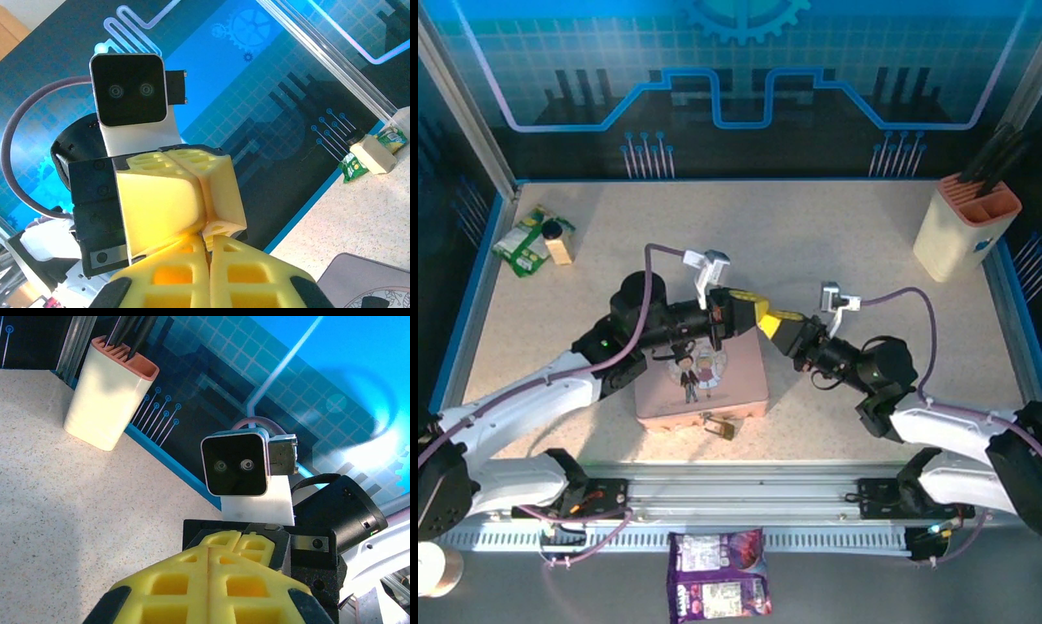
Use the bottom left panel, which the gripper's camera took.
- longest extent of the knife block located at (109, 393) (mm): 226
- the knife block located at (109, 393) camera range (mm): 494
